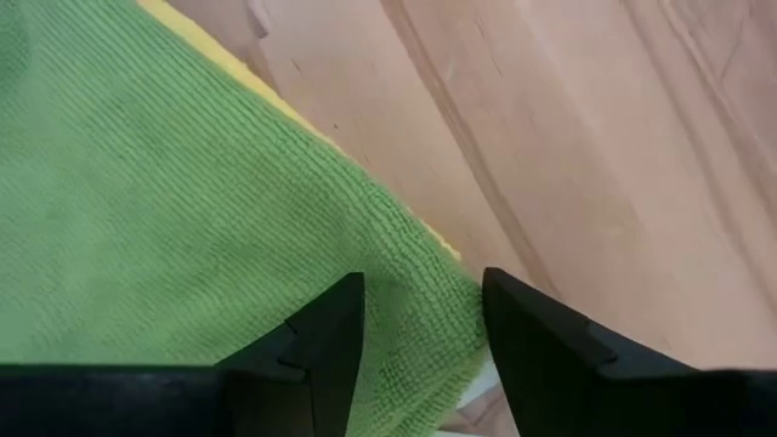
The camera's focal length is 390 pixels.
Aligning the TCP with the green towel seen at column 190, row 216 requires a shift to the left.
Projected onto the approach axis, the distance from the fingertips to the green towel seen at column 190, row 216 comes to 27 mm.
